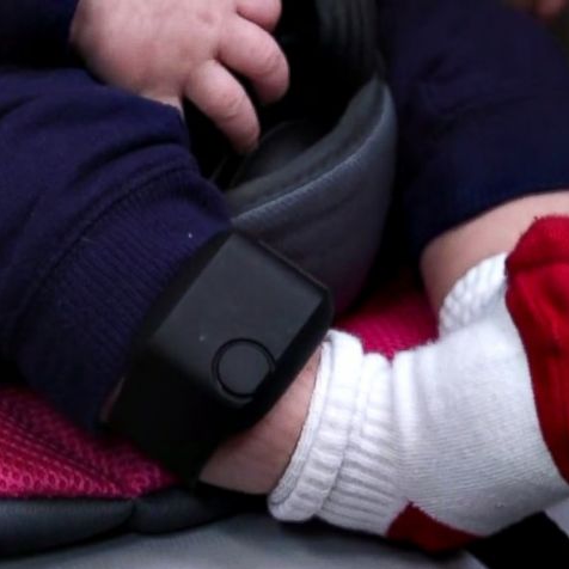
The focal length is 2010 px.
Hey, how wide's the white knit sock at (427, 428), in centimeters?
7 cm
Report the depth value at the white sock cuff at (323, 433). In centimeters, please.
55 cm
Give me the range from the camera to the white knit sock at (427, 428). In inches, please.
21 in
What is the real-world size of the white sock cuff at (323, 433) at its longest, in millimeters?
53 mm
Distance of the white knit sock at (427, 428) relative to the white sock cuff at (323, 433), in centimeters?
3 cm
